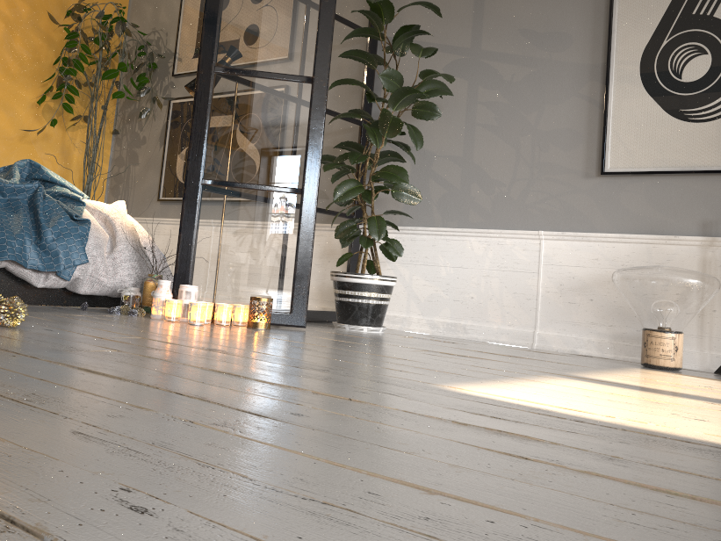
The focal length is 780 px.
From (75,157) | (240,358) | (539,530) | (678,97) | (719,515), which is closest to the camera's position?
(539,530)

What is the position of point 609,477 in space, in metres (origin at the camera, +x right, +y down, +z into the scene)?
(0.37, 0.30, 1.20)

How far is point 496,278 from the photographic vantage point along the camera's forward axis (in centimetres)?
421

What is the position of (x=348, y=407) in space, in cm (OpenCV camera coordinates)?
(-3, 27, 160)

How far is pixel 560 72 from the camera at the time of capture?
405 centimetres

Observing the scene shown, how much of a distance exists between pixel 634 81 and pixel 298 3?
1700 mm

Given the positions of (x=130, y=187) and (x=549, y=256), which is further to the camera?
(x=130, y=187)

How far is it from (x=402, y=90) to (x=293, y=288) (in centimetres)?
109

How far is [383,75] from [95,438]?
9.50ft

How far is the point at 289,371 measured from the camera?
2.10 metres

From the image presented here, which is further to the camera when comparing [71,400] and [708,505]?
[71,400]

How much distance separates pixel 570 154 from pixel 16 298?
2730 mm

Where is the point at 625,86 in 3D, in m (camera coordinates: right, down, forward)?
(1.31, -0.91, 3.82)

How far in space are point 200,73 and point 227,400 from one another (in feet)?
8.18

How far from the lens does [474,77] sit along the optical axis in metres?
4.35

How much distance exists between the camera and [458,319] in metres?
4.33

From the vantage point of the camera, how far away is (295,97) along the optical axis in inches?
147

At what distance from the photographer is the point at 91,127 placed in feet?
18.6

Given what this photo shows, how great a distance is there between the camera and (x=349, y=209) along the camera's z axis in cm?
427

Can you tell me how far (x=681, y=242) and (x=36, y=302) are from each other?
301 centimetres

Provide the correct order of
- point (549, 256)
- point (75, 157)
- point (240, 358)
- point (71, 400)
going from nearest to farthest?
point (71, 400)
point (240, 358)
point (549, 256)
point (75, 157)

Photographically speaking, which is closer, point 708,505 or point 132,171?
point 708,505

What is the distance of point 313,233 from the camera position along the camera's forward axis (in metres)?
3.73
